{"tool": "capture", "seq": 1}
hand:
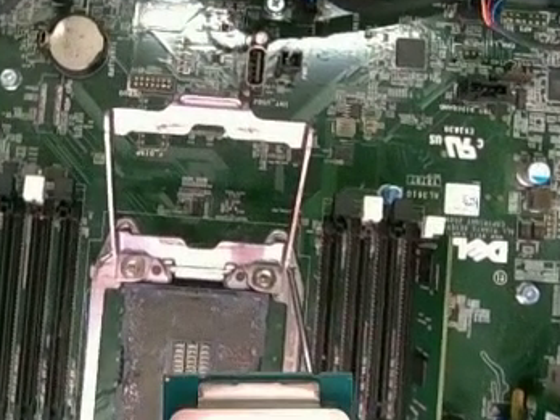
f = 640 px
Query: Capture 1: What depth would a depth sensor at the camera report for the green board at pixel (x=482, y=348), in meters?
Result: 0.233
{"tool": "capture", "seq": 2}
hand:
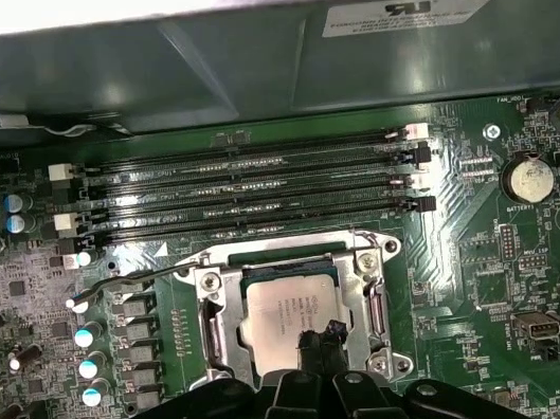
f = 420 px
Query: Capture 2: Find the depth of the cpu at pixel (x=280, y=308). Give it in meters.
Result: 0.184
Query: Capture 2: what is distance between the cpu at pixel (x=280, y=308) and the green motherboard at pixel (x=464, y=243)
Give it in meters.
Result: 0.090
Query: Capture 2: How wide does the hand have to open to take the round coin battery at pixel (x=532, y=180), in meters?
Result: 0.023
